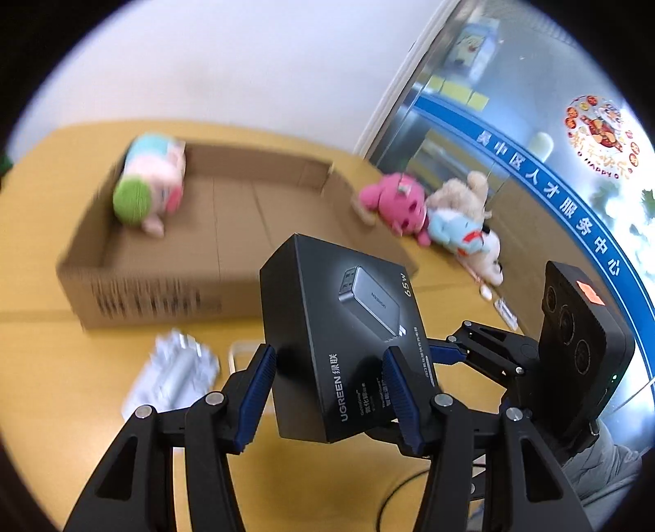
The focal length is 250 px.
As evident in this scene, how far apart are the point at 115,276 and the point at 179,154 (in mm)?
262

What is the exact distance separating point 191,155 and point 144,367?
1.280 ft

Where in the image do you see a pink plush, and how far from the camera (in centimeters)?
[397,201], 56.9 centimeters

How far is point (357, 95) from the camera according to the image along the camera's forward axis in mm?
822

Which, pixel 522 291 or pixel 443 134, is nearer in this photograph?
pixel 522 291

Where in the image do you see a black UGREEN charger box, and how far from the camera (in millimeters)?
(344, 327), 115 millimeters

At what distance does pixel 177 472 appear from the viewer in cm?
14.3

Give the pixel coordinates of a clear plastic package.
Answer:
[176,373]

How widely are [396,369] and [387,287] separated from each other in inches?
2.45

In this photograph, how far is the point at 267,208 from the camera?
44.8 cm

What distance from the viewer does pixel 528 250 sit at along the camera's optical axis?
0.604 meters

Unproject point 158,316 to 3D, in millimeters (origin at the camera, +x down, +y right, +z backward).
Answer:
(34, -175, -214)

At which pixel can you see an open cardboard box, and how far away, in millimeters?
[213, 246], 329 millimeters

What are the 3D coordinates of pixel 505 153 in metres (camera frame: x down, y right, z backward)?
(-0.439, 0.596, -0.612)

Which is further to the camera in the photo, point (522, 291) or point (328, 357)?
point (522, 291)

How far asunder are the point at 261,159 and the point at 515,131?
32.10 inches

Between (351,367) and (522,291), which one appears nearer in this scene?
(351,367)

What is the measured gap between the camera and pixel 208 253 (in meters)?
0.316

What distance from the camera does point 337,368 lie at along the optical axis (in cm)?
10.3

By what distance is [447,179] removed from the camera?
32.82 inches

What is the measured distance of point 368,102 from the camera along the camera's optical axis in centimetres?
86.6

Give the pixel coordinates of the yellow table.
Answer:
[37, 360]
